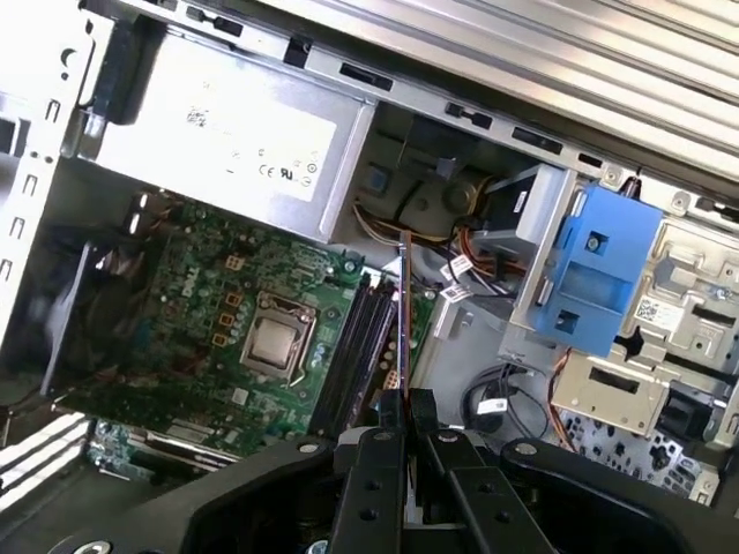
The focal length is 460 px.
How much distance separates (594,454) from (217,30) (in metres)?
0.385

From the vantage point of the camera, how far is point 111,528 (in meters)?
0.078

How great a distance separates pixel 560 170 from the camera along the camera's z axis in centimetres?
23.9

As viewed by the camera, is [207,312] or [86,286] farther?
[207,312]

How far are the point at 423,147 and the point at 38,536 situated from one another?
0.365 m

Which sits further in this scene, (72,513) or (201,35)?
(72,513)

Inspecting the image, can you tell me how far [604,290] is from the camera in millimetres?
240

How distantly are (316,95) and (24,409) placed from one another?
261 millimetres

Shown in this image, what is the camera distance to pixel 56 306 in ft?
0.810

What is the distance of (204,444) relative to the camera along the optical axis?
0.329 m

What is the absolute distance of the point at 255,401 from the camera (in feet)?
1.302

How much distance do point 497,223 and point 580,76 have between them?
0.095m

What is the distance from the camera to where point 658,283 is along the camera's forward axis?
9.62 inches

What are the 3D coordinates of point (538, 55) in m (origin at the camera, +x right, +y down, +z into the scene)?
(0.081, -0.109, 0.218)

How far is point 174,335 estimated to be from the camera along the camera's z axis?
391 mm

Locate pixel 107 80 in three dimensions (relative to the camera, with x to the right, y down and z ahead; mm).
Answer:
(-130, -100, 223)
